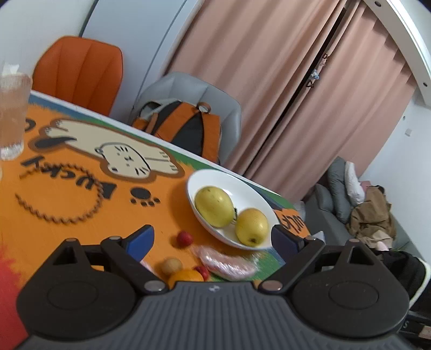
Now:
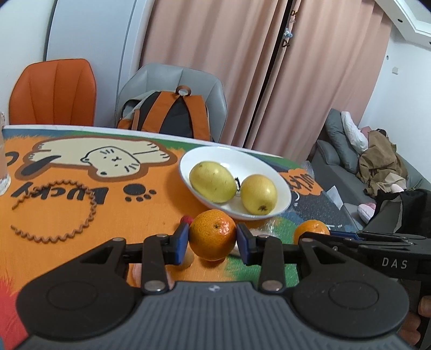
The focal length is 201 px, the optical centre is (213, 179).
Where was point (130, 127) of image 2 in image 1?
[144, 128]
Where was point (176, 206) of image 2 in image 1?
[176, 220]
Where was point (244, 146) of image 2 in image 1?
[244, 174]
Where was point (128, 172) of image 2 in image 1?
[137, 175]
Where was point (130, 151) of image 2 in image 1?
[142, 155]
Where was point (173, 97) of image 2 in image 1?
[193, 111]
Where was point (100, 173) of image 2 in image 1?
[111, 168]
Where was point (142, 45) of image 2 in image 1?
[175, 50]
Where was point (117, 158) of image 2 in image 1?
[129, 158]
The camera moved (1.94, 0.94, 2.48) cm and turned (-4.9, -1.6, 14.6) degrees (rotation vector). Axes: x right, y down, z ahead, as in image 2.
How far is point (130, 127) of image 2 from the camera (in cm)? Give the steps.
In image 1: (144, 128)
Lens distortion: too large to triangulate
Depth by eye: about 67.9 cm
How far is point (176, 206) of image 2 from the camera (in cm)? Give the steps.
In image 1: (176, 220)
Lens distortion: small
With the camera's turn undone = (176, 220) rotated by (4.9, 1.6, -14.6) degrees = (191, 210)
Disparity in x = 191 - 176 = 15 px
Pixels from centre = 191 - 213 = -22 px
Depth = (focal length * move right - pixels from centre * move ahead) / disparity = (201 * 1.94 - (-22) * 2.48) / 15 = (389.94 - (-54.56)) / 15 = 444.5 / 15 = 29.6 cm
